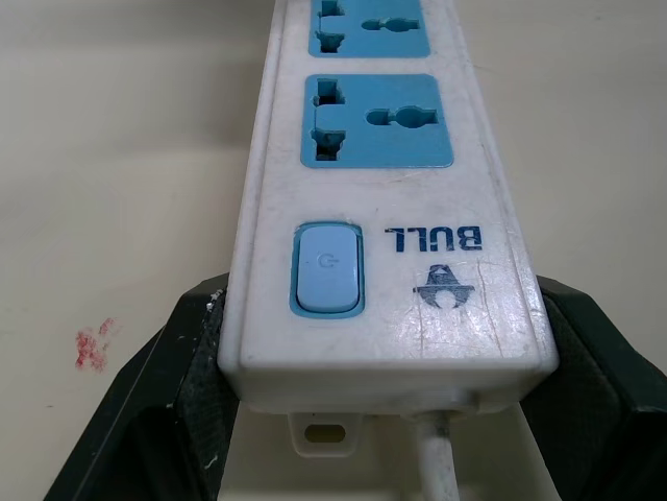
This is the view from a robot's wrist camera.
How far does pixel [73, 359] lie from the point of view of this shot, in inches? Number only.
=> 3.8
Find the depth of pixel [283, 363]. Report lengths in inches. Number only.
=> 2.6
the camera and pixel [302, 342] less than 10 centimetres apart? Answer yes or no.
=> Yes
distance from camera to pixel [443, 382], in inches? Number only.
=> 2.7
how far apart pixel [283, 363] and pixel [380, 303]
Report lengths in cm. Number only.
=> 1.9
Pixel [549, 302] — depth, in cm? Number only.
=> 7.1
